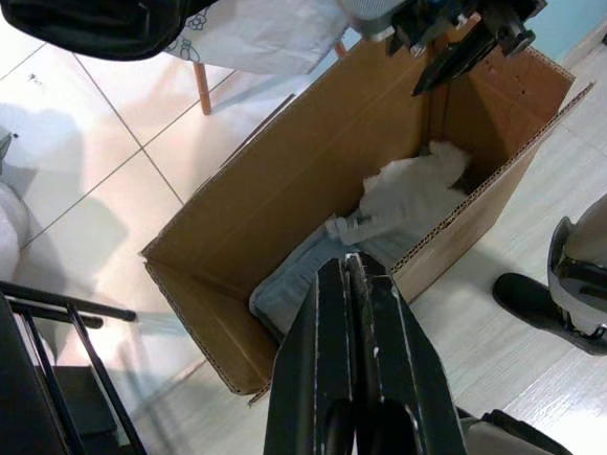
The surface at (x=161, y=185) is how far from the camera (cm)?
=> around 94 centimeters
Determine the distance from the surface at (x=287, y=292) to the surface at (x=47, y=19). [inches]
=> around 18 inches
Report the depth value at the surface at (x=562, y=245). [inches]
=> around 15 inches
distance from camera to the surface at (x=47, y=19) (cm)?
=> around 51 centimeters
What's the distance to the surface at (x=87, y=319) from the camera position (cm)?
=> around 82 centimeters
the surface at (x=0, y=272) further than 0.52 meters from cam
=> yes
